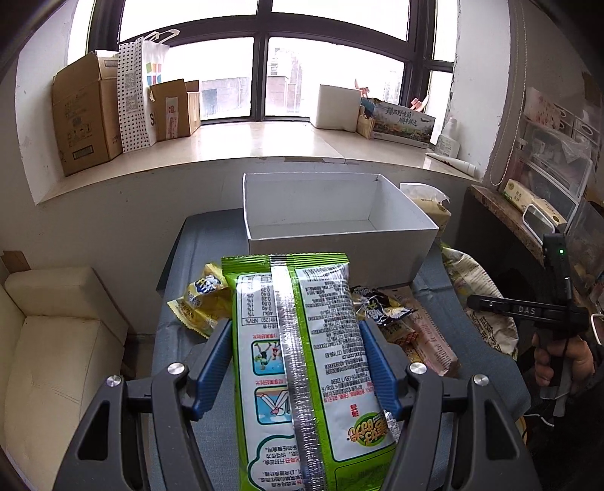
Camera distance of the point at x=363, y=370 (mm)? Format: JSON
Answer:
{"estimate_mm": 91}
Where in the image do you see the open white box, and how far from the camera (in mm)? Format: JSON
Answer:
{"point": [332, 242], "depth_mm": 281}
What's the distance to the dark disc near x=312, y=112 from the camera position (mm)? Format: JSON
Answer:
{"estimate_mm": null}
